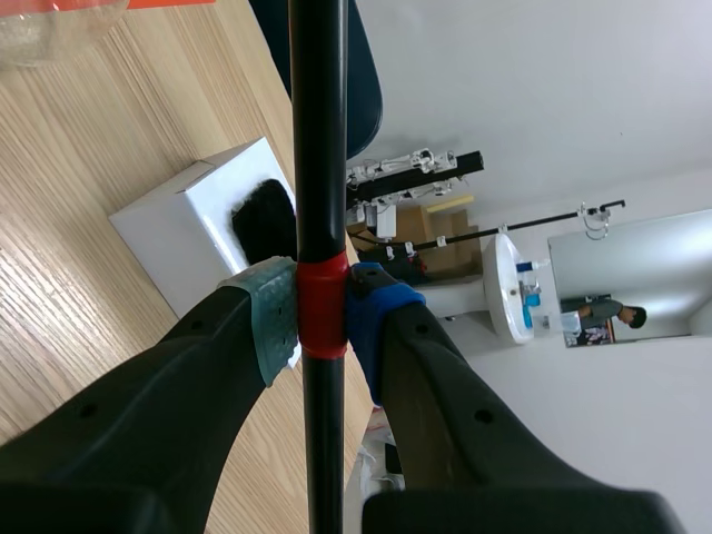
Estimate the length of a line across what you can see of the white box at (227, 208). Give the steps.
Real size ~ 13.0 cm
Endpoints: (144, 267), (280, 171)
Size in the image = sqrt((280 - 144)**2 + (267 - 171)**2) = 166 px
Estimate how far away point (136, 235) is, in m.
0.304
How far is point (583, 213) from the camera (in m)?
1.644
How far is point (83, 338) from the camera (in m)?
0.277
